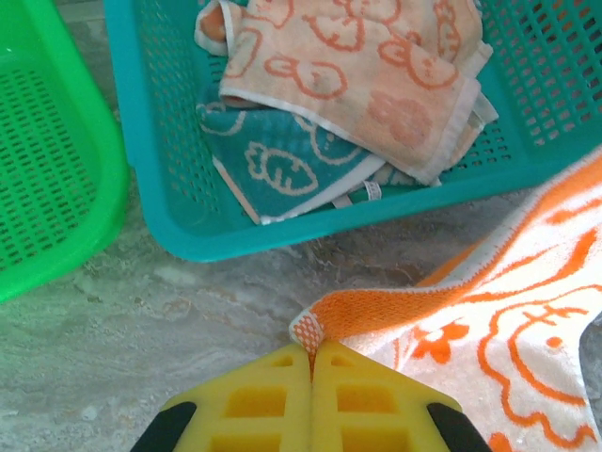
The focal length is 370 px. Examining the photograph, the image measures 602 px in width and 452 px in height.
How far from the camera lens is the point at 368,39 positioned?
0.287m

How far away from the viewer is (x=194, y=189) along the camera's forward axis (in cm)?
25.0

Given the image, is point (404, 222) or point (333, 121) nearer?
point (333, 121)

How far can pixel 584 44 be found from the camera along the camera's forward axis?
0.933 ft

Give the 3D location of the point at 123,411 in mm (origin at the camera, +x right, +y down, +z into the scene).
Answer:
(-134, 136, 269)

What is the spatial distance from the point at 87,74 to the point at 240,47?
120 millimetres

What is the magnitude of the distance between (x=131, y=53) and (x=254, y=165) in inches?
4.68

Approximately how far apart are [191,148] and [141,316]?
0.444ft

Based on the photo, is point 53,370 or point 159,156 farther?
point 53,370

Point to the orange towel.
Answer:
(508,320)

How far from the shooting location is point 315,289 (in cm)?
30.1

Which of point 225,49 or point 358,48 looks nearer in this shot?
point 358,48

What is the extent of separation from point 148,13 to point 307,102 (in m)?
0.124

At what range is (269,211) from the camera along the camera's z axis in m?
0.302

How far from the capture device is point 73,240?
0.201m

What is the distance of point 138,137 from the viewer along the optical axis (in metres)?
0.207

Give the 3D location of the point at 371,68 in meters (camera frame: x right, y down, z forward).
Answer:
(0.051, -0.123, 0.287)

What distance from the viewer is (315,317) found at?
0.303ft
